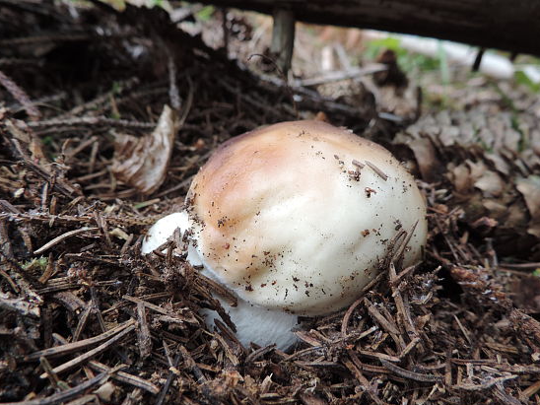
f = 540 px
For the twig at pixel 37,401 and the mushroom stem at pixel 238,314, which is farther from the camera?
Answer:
The mushroom stem
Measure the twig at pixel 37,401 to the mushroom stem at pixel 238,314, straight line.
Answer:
1.9 inches
